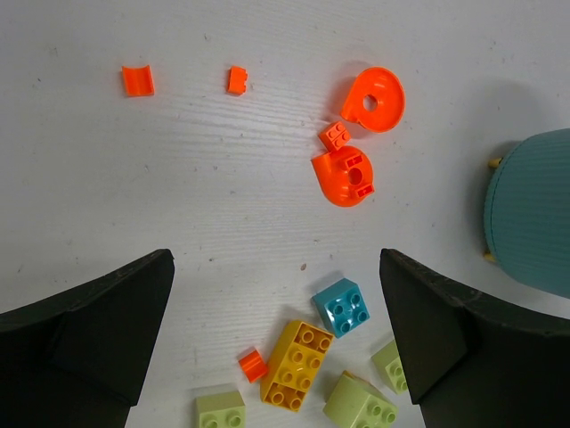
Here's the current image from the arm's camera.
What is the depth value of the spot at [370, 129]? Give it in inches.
approx. 10.2 inches
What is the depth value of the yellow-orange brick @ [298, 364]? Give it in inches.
approx. 9.8 inches
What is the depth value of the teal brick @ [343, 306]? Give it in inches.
approx. 10.1 inches
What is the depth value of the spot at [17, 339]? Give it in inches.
approx. 2.6 inches
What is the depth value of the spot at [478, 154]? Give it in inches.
approx. 12.7 inches
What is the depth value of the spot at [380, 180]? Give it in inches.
approx. 11.2 inches
